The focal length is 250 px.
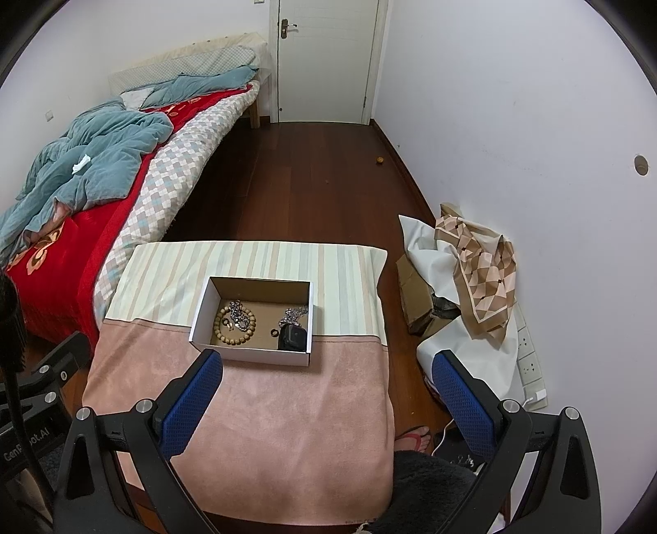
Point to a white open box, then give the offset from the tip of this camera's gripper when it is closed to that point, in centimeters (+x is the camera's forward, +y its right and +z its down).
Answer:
(246, 353), offset (21.6, -11.7, 7.2)

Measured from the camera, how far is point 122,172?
1.777ft

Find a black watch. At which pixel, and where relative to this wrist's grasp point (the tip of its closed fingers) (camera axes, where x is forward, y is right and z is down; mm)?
(292,338), offset (222, -49, 47)

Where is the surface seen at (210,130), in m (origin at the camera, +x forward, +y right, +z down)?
(0.912, -0.527, -0.671)

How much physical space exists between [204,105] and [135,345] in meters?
1.334

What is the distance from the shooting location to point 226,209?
125.4 cm

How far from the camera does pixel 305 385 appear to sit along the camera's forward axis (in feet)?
1.226

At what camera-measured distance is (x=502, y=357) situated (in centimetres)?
63.3

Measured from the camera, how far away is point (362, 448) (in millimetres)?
319

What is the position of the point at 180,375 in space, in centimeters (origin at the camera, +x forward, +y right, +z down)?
(35.8, -24.8, 16.4)

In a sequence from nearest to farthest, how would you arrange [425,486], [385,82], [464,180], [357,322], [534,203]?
[425,486], [357,322], [534,203], [464,180], [385,82]

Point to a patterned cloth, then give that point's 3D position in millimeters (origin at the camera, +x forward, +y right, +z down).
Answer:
(476,263), at (732, 496, -52)

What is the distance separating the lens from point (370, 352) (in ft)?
1.357

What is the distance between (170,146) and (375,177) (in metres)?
1.222

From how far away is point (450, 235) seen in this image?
86.2 centimetres

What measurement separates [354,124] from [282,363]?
2.357 metres

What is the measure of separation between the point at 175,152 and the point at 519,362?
140.0 centimetres

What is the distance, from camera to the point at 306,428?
0.334 m

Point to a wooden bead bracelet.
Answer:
[224,327]

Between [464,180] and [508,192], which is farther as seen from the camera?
[464,180]

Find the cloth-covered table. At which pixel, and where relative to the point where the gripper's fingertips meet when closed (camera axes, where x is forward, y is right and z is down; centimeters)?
(267,411), offset (21.5, -9.2, 16.6)

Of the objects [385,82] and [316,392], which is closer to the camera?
[316,392]
